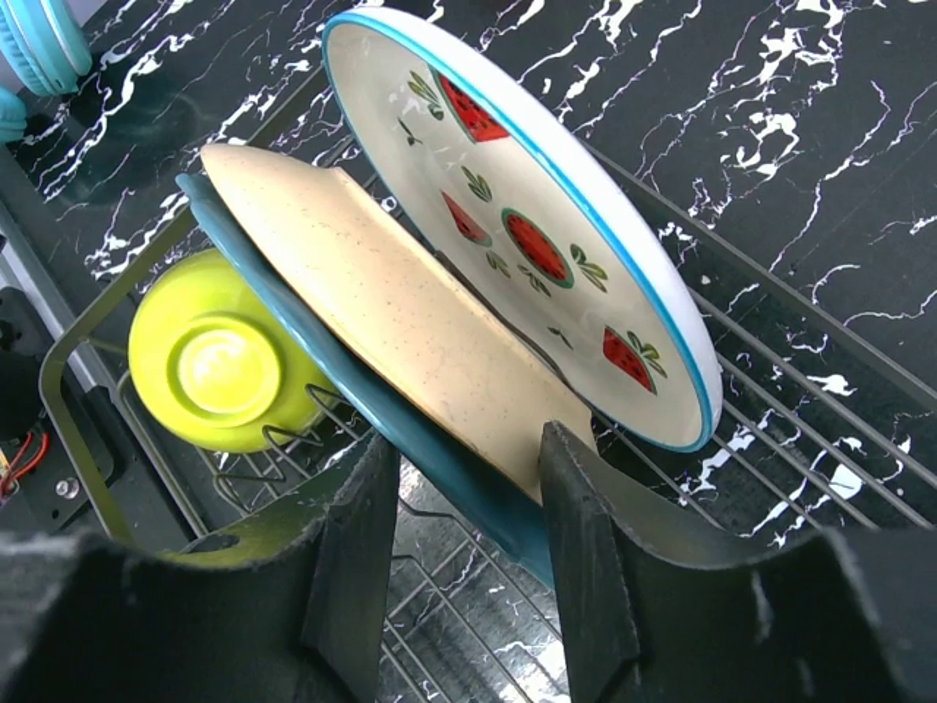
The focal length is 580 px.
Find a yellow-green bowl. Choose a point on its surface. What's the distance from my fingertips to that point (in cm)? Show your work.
Where the fingertips would meet: at (467, 432), depth ≈ 14.9 cm
Yellow-green bowl: at (221, 353), depth ≈ 25.6 cm
Ahead = object depth - fingertip depth = 25.6 - 14.9 = 10.7 cm
Right of the fingertips ≈ -11.1 cm
Down from the fingertips ≈ -2.1 cm
Total distance = √(ahead² + right² + down²) = √(10.7² + (-11.1)² + (-2.1)²) = 15.6 cm
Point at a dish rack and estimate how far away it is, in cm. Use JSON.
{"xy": [776, 425], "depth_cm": 28.7}
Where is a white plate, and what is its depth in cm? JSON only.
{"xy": [542, 249], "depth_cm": 22.4}
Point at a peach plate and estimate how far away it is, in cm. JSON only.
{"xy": [382, 308], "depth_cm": 14.1}
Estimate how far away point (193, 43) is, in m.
0.47
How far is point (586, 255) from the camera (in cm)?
19.3
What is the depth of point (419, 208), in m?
0.30
